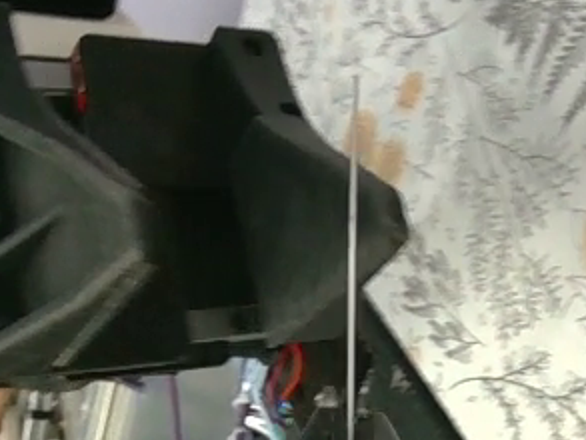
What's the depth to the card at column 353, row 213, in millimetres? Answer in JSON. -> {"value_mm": 199}
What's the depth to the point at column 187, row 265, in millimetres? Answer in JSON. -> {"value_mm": 257}
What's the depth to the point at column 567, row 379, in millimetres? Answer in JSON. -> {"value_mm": 302}
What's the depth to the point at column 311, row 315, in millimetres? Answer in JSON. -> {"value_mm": 222}
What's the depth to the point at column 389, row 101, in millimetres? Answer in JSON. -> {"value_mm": 459}
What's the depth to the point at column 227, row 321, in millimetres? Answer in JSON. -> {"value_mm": 250}
